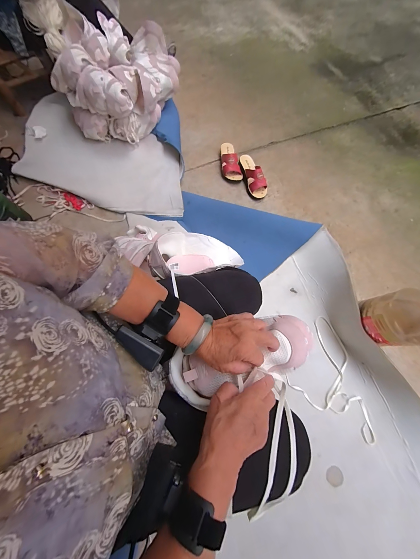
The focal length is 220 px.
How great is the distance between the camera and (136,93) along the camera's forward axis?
2.839 feet

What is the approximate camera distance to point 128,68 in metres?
0.801

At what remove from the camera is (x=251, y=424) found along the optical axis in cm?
27.9

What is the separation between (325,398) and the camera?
73.5 centimetres

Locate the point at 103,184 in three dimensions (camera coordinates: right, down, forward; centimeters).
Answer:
(-48.3, -43.2, 92.3)

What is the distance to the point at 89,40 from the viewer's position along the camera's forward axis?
2.582 feet

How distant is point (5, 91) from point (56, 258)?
1437 millimetres

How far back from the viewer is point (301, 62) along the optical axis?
4.101 ft

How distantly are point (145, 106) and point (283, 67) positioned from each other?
94.8cm

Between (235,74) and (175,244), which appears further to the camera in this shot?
(235,74)

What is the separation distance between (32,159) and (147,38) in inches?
28.71

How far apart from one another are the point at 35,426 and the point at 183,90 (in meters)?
1.503

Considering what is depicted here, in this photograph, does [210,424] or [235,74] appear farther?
[235,74]

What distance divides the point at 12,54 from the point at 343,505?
2013mm

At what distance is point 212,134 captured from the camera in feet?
3.513

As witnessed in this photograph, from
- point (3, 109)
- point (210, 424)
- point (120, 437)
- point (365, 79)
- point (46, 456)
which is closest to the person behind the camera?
point (46, 456)

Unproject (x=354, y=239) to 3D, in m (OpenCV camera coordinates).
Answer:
(0.616, -0.177, 0.939)

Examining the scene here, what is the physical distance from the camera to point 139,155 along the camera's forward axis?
0.961m

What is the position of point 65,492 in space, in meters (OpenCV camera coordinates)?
(-0.111, 0.162, 0.170)

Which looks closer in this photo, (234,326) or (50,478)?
(50,478)

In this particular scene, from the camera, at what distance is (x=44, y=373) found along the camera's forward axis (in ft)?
0.567

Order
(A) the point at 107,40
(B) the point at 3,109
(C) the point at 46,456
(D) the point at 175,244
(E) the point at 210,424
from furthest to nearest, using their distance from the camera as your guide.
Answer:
1. (B) the point at 3,109
2. (A) the point at 107,40
3. (D) the point at 175,244
4. (E) the point at 210,424
5. (C) the point at 46,456

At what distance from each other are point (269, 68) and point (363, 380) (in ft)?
5.388
